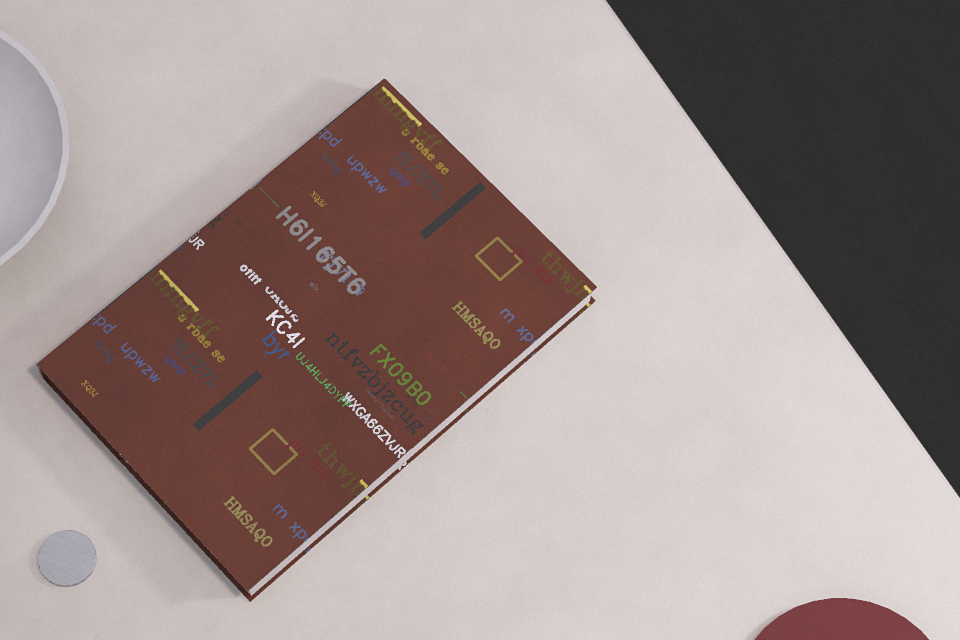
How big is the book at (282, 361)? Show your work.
Actual span ≈ 20.1 cm
Edges: (142, 484), (489, 181)
Span in pixels = √((489 − 142)² + (484 − 181)²) = 461 px
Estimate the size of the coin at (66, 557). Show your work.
Actual span ≈ 2.4 cm
Edges: (46, 578), (87, 537)
Span in pixels = √((87 − 46)² + (578 − 537)²) = 58 px
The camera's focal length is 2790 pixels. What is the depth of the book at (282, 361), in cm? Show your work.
Depth = focal length × actual span / span in pixels = 2790 × 20.1 / 461 = 121.6 cm
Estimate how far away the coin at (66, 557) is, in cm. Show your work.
Depth = focal length × actual span / span in pixels = 2790 × 2.4 / 58 = 115.4 cm
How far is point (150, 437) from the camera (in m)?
1.172
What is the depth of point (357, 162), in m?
1.219
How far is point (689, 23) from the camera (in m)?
1.989
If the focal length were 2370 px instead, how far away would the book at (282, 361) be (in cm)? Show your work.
Depth = focal length × actual span / span in pixels = 2370 × 20.1 / 461 = 103.3 cm
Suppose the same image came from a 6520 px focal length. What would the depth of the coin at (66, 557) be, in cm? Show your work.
Depth = focal length × actual span / span in pixels = 6520 × 2.4 / 58 = 269.8 cm
